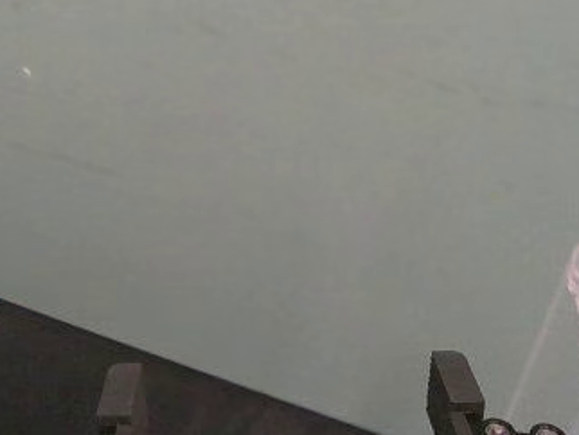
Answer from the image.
Estimate how far from the lens point <29, 430> is.
Options: 373 mm | 710 mm | 1349 mm | 2565 mm
-> 373 mm
Point <326, 311>: more than 1000 mm from the lens or not?
Options: Yes | No
-> No
distance from camera to point <432, 193>?
Options: 342 mm | 492 mm
-> 492 mm
Point <159, 315> vs point <27, 351>: is the first one nearer the camera?
Options: Yes | No
-> No
What's the z-distance of point <489, 17> from the camera?
Options: 433 mm | 180 mm | 116 mm | 279 mm
-> 433 mm
So how far away from us is point <97, 112> in this picture?
Options: 526 mm | 930 mm | 168 mm | 297 mm
-> 526 mm
How much distance lies between point <27, 351> and point <489, 17>, point to point?
Options: 235 mm | 345 mm | 742 mm | 506 mm
-> 345 mm
